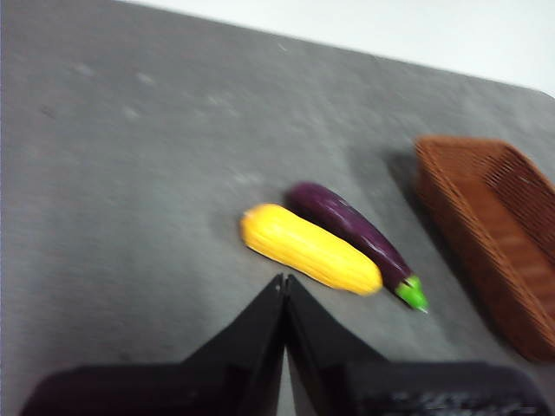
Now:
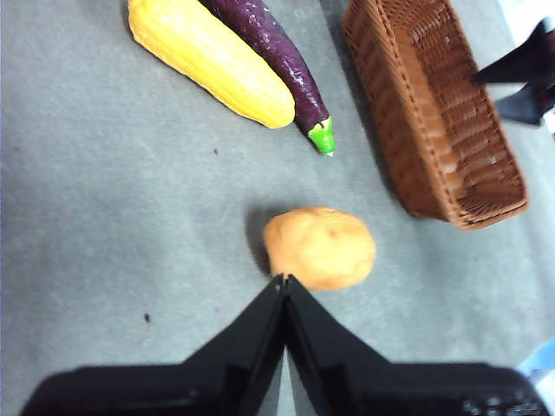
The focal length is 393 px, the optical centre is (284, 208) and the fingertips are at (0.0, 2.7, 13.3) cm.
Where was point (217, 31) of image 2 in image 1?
[306, 230]
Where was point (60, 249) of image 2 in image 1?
out of view
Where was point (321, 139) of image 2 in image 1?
[410, 296]
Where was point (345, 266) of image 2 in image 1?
out of view
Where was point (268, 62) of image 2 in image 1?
[350, 241]
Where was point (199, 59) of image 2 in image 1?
[294, 252]
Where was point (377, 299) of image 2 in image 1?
out of view
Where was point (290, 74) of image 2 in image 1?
[371, 246]
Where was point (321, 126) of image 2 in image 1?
[408, 286]
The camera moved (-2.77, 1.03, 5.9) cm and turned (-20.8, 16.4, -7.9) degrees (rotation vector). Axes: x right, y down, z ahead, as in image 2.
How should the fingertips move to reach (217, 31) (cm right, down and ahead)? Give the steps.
In image 1: (306, 230)
Lens distortion: small
Corrected for the turn = (306, 230) rotated by (20.8, -16.4, 7.9) degrees = (196, 76)
Parallax in y = 76 - 31 = 45 px
Pixels from centre = 76 - 208 = -132 px
Depth = (focal length * move down - pixels from centre * move ahead) / parallax = (393 * 1.03 - (-132) * 5.9) / 45 = (404.79 - (-778.8)) / 45 = 1183.59 / 45 = 26.3 cm
Right of the camera = (x - centre x) * depth / focal length = (217 - 284) * 26.3 / 393 = -4.5 cm
Down from the camera = (y - centre y) * depth / focal length = (31 - 208) * 26.3 / 393 = -11.8 cm
Offset = (right, down, depth) - fingertips = (-4.5, -11.8, 26.3) - (0.0, 2.7, 13.3) = (-4.5, -14.5, 13.0) cm
Is that point where the fingertips would close? no
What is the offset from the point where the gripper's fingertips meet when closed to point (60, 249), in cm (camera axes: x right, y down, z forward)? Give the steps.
In image 1: out of view, so can't triangulate
Estimated depth ~ 20.1 cm
Right of the camera = (x - centre x) * depth / focal length = (60 - 284) * 20.1 / 393 = -11.5 cm
Down from the camera = (y - centre y) * depth / focal length = (249 - 208) * 20.1 / 393 = 2.1 cm
Offset = (right, down, depth) - fingertips = (-11.5, 2.1, 20.1) - (0.0, 2.7, 13.3) = (-11.5, -0.6, 6.8) cm
Is that point where the fingertips would close? no
